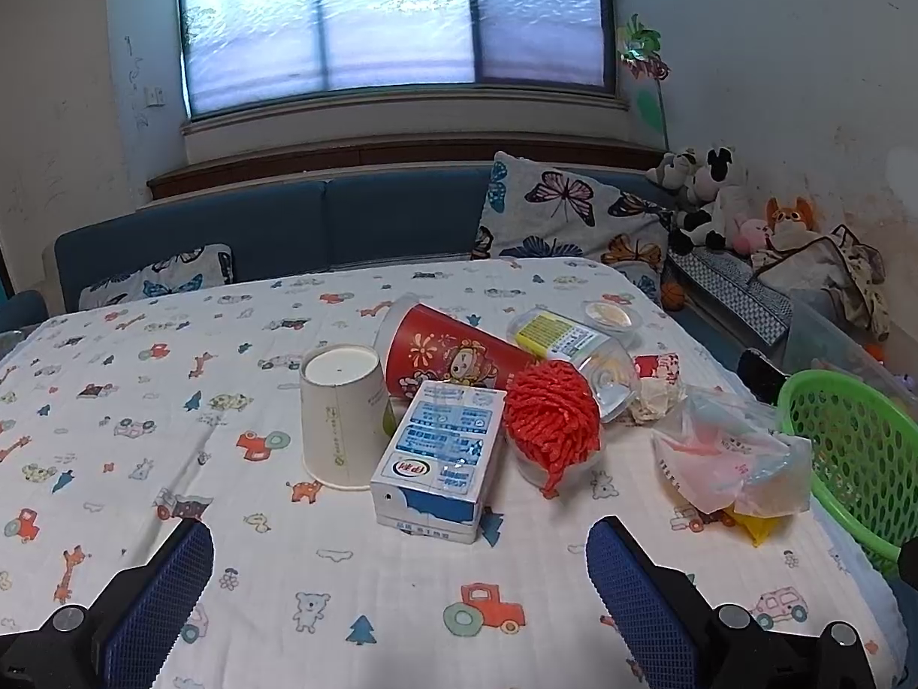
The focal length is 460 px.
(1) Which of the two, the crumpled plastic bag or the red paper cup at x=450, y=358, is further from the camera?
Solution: red paper cup
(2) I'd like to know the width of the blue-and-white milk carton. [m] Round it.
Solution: 0.07
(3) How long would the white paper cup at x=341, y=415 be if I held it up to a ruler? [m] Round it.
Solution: 0.10
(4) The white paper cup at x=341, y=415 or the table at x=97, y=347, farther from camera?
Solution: table
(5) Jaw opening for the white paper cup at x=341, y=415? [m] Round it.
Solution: 0.05
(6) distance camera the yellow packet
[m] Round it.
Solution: 0.23
